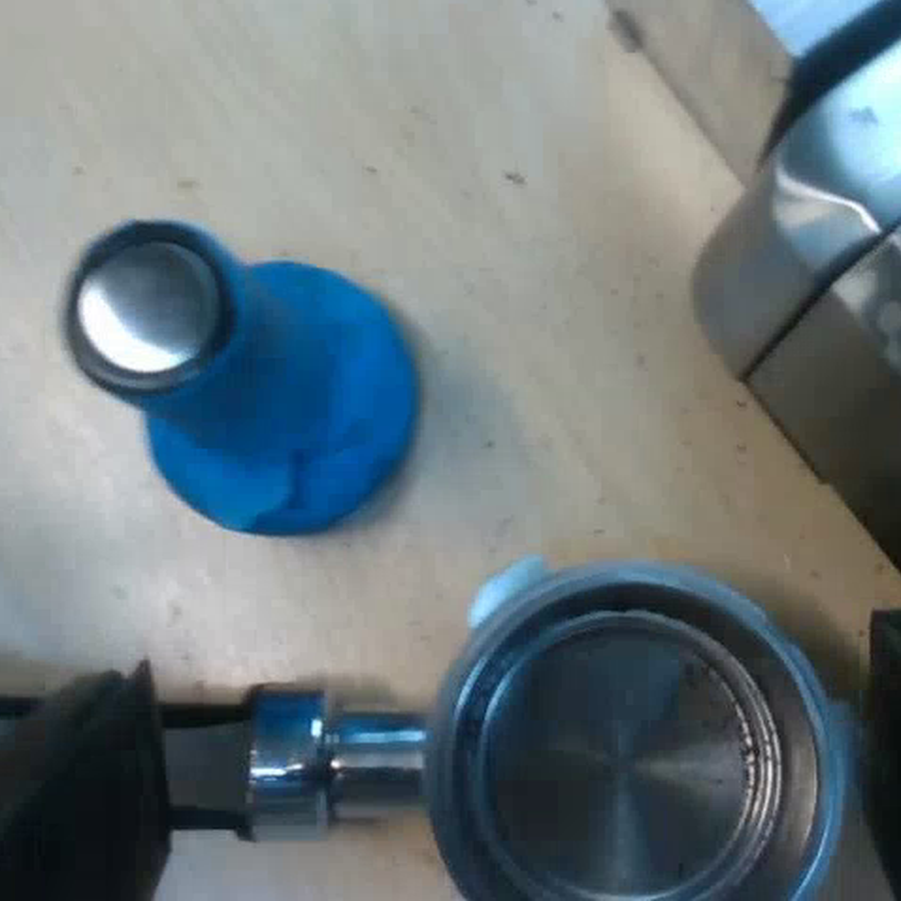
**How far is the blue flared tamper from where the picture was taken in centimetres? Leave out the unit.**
15.6

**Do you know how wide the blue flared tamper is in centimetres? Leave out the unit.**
4.5

